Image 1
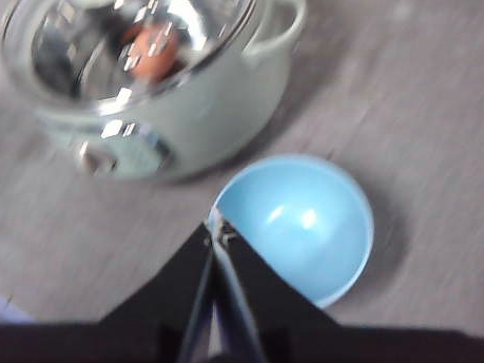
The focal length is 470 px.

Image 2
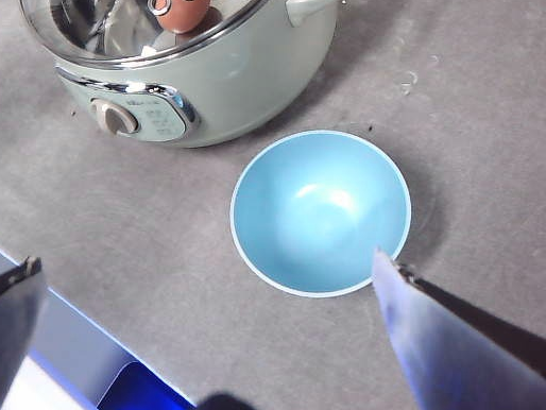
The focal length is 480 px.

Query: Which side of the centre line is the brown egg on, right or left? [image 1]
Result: left
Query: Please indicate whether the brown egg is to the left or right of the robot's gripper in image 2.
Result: left
